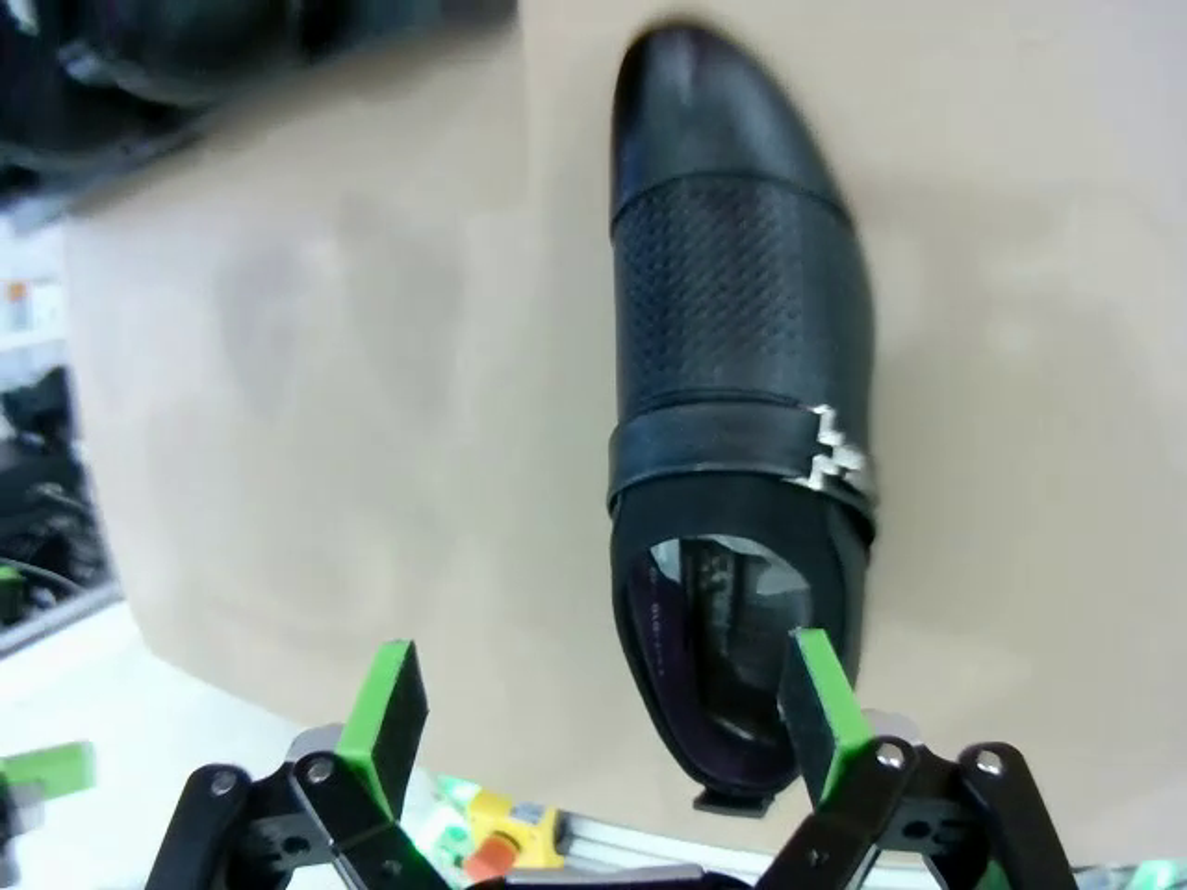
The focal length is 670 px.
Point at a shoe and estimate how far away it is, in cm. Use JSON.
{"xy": [740, 371], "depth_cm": 18.8}
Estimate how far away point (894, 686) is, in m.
0.27
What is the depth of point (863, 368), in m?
0.21
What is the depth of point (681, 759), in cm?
21.3
